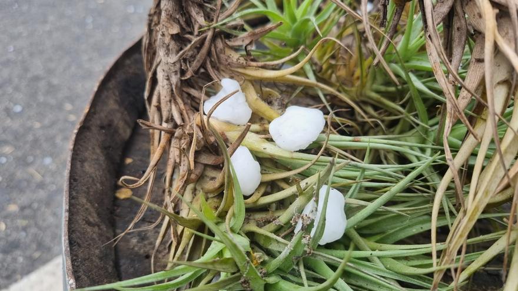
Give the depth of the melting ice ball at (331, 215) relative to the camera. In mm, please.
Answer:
Its depth is about 315 mm.
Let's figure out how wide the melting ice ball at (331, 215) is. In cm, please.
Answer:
Probably around 2 cm.
